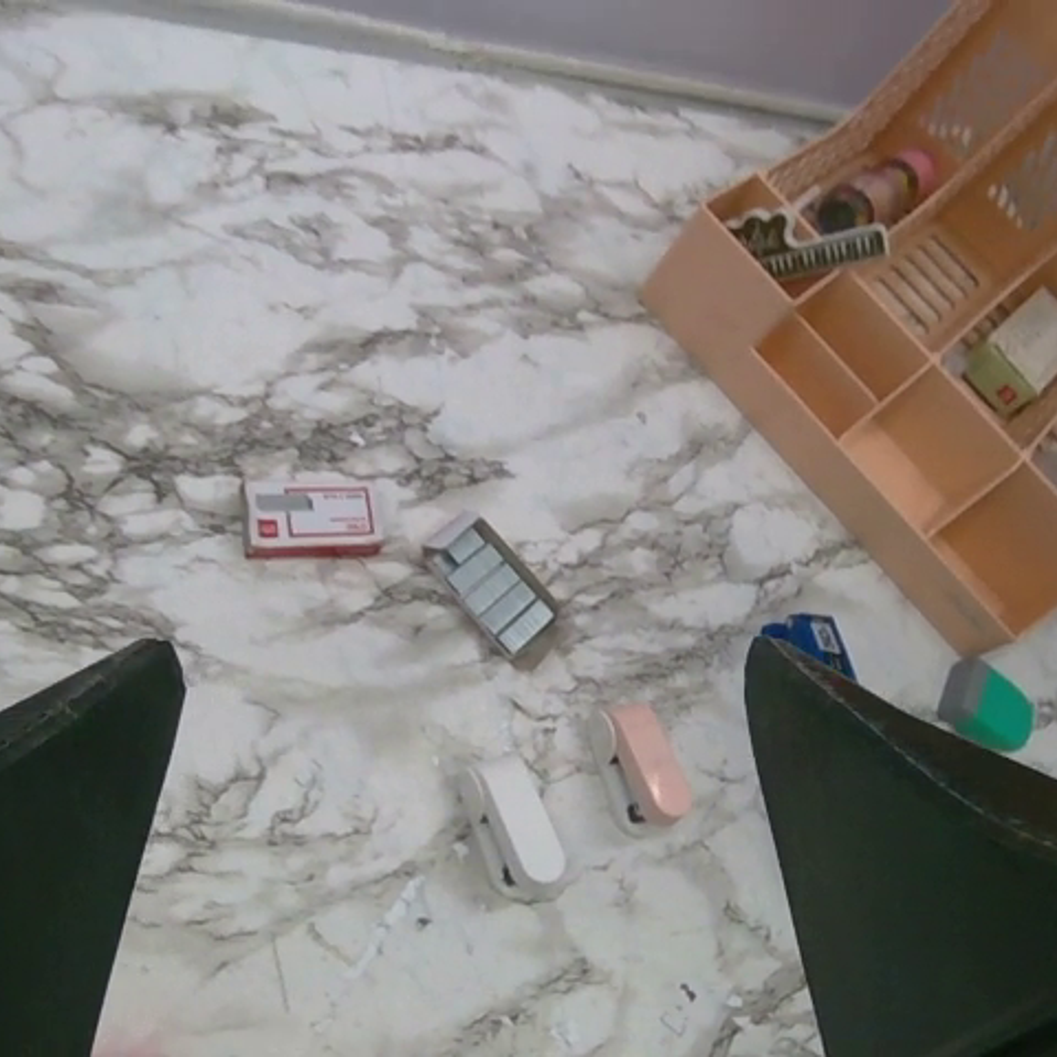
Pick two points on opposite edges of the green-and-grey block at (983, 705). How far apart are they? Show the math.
Physical span ≈ 5.8 cm
Edges: (947, 678), (1028, 739)
Span in the image = √((1028 − 947)² + (739 − 678)²) = 101 px
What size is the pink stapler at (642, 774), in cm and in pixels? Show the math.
Physical span ≈ 5.9 cm
Edges: (619, 708), (660, 825)
Span in the image = √((660 − 619)² + (825 − 708)²) = 124 px
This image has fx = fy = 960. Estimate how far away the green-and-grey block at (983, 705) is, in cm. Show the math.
Distance from the camera = focal length × physical span ÷ span in the image = 960 × 5.8 ÷ 101 = 55.1 cm
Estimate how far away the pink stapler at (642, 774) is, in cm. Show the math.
Distance from the camera = focal length × physical span ÷ span in the image = 960 × 5.9 ÷ 124 = 45.7 cm
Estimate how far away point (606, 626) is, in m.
0.530
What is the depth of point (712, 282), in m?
0.592
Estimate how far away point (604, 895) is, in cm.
46.6
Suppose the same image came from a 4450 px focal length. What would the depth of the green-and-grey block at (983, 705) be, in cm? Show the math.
Distance from the camera = focal length × physical span ÷ span in the image = 4450 × 5.8 ÷ 101 = 255.5 cm
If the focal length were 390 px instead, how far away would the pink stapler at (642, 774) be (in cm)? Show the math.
Distance from the camera = focal length × physical span ÷ span in the image = 390 × 5.9 ÷ 124 = 18.6 cm
